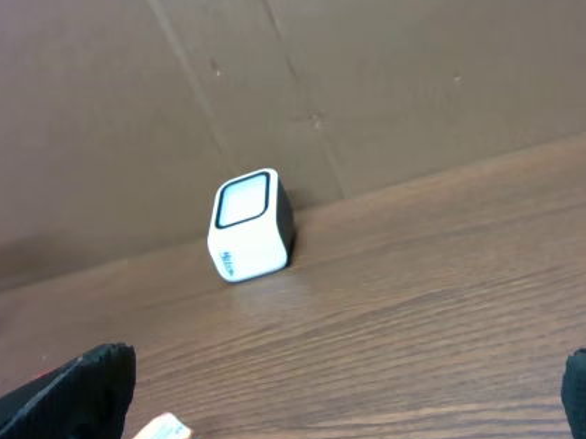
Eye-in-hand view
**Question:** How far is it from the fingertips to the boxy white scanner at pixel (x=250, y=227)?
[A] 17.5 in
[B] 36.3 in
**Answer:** A

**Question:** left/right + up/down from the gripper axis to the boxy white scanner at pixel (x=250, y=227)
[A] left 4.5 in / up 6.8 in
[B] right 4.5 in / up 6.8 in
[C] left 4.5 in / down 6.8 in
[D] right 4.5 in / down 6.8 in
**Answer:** C

